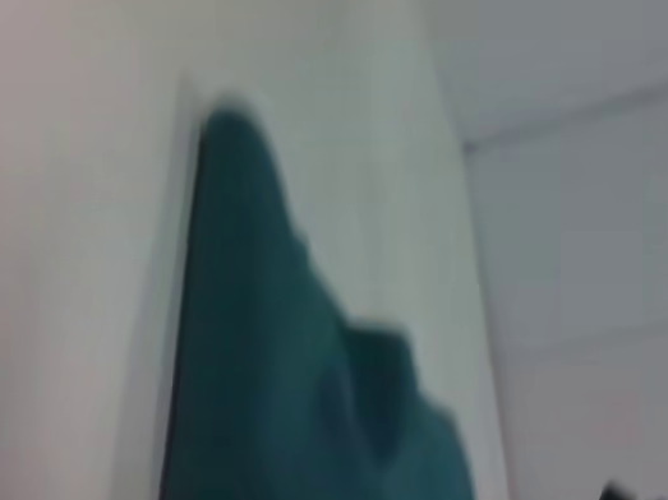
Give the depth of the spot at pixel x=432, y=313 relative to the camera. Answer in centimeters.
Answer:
~71.0 cm
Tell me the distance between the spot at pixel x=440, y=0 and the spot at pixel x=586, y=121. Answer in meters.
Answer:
~0.328 m
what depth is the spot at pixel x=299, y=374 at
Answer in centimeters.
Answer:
~26.4 cm
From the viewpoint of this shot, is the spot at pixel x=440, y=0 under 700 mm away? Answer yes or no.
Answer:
no
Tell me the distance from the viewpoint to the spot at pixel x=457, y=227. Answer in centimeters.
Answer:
~104.6 cm
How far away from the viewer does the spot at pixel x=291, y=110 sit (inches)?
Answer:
~16.9 in
